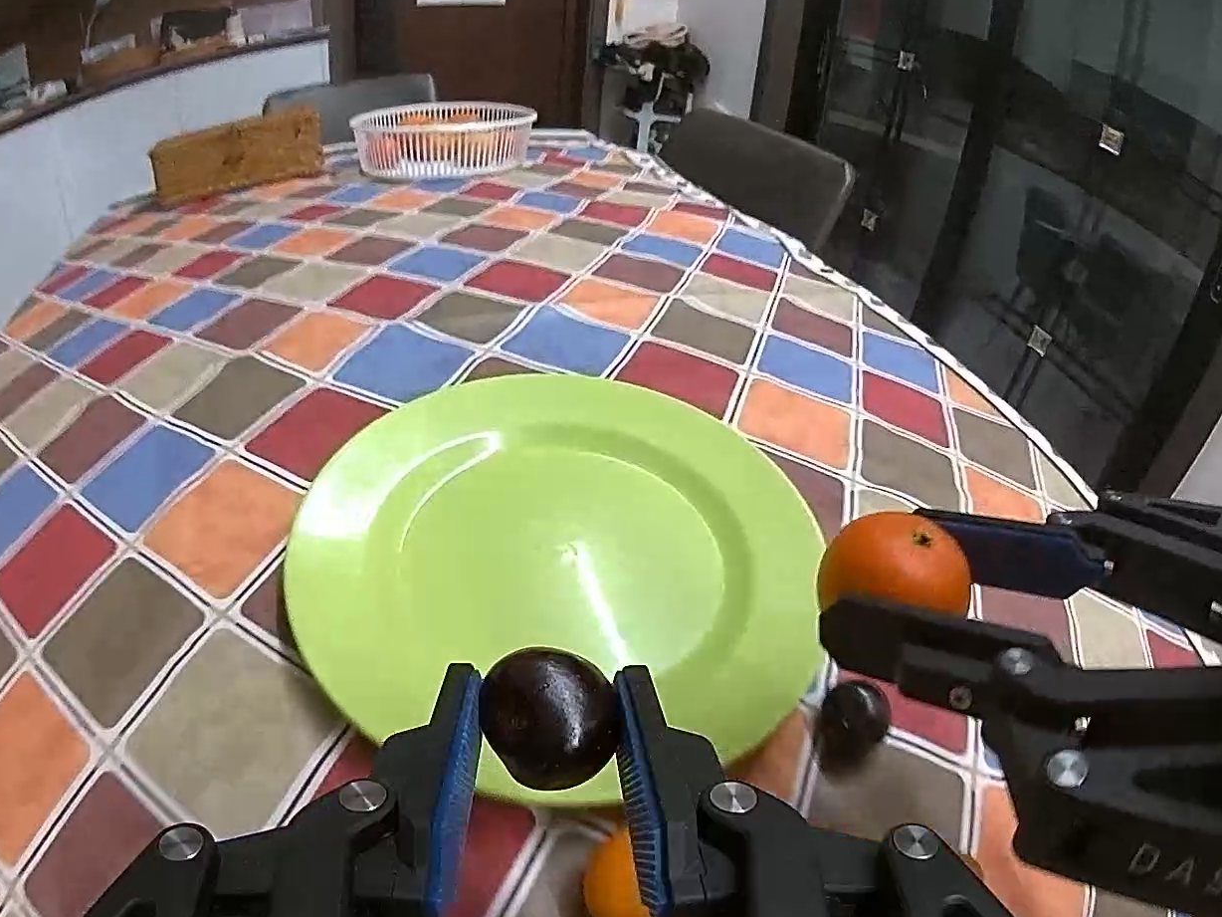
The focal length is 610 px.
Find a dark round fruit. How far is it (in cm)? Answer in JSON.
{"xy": [550, 715], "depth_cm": 10.7}
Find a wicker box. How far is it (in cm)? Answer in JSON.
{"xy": [263, 149], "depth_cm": 67.0}
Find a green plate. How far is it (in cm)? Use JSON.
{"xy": [605, 522], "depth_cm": 26.6}
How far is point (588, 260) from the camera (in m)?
0.490
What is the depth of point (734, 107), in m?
1.582
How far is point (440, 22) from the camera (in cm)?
162.8
